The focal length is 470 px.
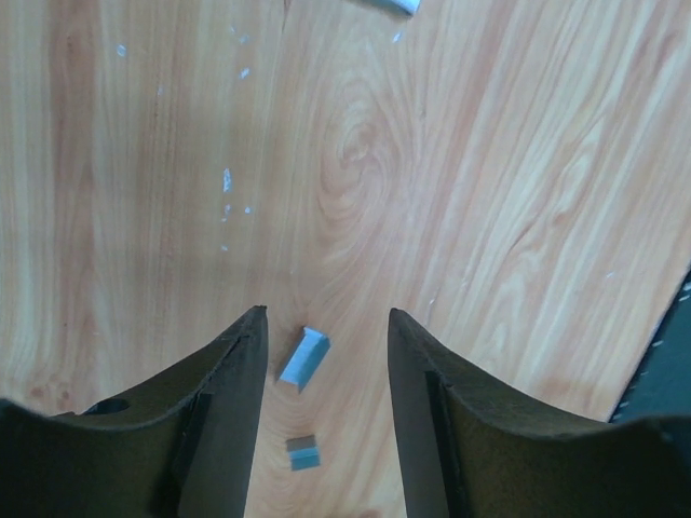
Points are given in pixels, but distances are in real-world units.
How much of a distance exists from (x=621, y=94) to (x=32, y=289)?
9.47 inches

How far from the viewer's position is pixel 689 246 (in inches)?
8.45

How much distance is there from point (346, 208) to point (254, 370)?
0.084 meters

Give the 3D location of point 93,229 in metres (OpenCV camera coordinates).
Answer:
(-0.095, -0.011, 0.172)

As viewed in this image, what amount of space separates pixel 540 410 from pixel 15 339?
0.198 m

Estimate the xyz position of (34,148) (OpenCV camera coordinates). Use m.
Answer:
(-0.108, -0.038, 0.158)

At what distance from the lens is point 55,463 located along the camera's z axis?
0.126 ft

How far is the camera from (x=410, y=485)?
0.352 feet

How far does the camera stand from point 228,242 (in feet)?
0.596

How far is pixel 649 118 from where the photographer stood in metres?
0.188

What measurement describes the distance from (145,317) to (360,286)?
90mm

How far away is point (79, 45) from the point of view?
149 millimetres

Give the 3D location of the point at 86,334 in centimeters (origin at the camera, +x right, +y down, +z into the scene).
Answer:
(-10.6, 3.1, 18.7)

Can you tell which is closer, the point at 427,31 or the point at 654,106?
the point at 427,31

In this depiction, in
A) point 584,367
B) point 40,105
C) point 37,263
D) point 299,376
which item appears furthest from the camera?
point 584,367

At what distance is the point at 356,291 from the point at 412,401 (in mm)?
96

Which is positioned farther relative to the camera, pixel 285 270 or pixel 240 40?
pixel 285 270

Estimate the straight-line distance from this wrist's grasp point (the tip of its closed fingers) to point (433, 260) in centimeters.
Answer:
6.8

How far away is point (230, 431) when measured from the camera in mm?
92

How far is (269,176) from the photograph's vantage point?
0.174 m

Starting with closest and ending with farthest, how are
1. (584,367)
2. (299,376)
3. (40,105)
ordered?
(40,105) → (299,376) → (584,367)

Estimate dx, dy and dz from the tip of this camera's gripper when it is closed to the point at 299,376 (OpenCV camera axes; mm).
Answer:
(-14, 33, 57)

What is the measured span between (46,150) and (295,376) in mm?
130

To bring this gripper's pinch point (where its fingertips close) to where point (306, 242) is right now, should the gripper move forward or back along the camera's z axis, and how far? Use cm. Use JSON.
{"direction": "forward", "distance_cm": 3.7}

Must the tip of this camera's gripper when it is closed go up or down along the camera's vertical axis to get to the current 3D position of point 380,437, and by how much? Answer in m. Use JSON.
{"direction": "down", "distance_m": 0.070}

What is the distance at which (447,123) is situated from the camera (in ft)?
0.580

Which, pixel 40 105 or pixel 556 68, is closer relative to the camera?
pixel 40 105
